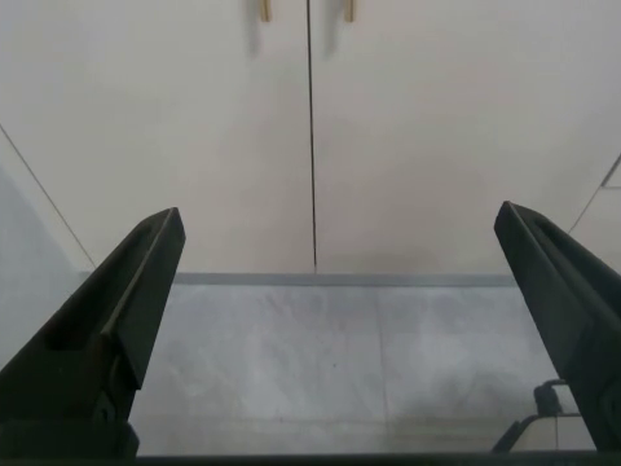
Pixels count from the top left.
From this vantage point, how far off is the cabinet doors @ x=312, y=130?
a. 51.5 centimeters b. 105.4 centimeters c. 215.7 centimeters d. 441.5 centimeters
a
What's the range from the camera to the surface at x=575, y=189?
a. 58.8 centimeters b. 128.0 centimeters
a
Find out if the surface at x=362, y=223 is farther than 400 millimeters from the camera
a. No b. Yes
b
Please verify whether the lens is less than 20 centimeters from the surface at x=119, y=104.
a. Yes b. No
b
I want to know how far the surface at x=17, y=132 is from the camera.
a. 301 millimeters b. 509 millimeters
b
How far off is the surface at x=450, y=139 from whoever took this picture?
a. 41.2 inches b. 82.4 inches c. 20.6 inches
c
